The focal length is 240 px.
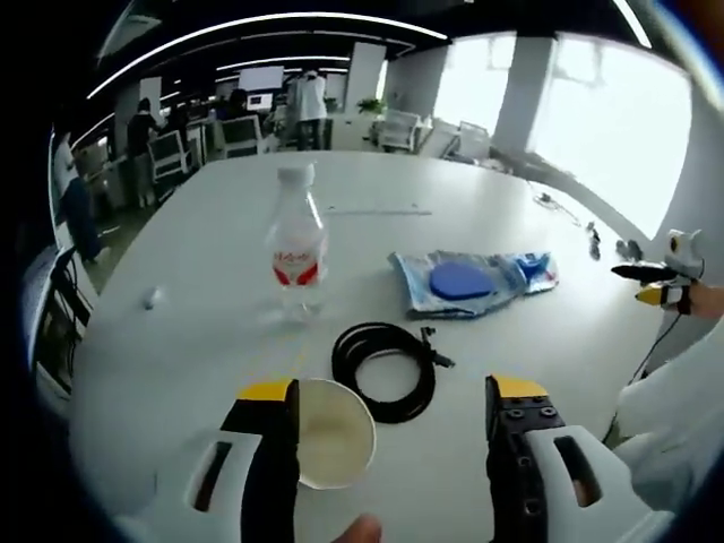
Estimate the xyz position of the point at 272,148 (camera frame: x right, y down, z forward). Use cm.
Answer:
(-131.6, -152.2, 230.0)

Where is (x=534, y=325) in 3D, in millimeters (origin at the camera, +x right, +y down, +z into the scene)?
(238, 74, 322)

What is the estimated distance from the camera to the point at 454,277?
357mm

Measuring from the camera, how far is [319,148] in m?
2.504

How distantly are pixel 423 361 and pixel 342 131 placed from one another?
3.196 meters

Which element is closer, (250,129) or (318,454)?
(318,454)

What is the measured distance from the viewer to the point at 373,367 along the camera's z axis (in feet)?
0.796

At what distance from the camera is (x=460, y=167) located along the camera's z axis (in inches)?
40.36

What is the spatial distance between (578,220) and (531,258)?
0.854 meters

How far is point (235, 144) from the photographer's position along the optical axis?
1.851 metres

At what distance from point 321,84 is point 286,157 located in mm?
2073

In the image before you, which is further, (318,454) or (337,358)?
(337,358)

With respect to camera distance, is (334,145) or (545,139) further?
(334,145)

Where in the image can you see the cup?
[333,432]

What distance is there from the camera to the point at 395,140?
2902 mm

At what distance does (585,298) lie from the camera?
15.91 inches

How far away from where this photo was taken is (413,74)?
3.864m

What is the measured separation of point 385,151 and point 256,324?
324.4 centimetres
